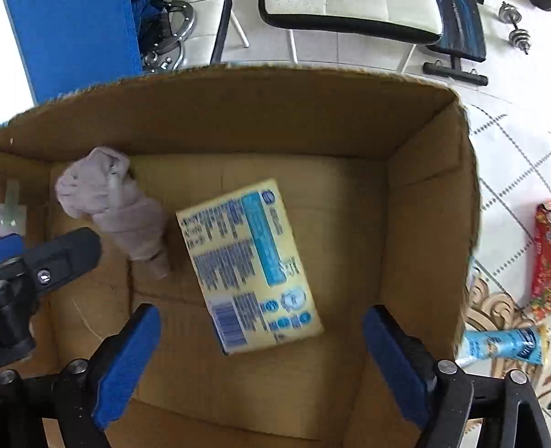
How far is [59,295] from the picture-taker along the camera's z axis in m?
0.223

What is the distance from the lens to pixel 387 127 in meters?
0.127

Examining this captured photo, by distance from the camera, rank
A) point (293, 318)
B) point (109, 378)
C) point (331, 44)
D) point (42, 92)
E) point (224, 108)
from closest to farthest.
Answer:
1. point (109, 378)
2. point (224, 108)
3. point (293, 318)
4. point (42, 92)
5. point (331, 44)

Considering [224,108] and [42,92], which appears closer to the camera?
[224,108]

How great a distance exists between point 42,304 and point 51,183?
129 millimetres

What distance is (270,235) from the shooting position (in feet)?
0.489

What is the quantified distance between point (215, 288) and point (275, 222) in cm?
5.0

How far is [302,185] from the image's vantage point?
7.53 inches

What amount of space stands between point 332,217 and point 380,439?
5.86 inches

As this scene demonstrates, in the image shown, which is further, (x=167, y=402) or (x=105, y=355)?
(x=167, y=402)

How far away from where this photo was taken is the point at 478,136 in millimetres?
182

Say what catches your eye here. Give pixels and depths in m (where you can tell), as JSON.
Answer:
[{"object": "open cardboard box", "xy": [428, 193], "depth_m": 0.120}, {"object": "crumpled grey cloth", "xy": [122, 207], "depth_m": 0.168}, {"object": "blue tube", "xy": [501, 345]}]

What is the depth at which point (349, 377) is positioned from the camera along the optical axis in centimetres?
19.3

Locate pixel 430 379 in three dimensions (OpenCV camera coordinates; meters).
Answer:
(0.047, 0.046, 0.066)

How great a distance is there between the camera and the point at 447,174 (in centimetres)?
10.1

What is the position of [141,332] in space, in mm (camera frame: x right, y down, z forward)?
(-49, 40, 91)

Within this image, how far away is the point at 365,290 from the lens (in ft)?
0.620

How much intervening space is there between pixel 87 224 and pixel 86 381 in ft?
0.646
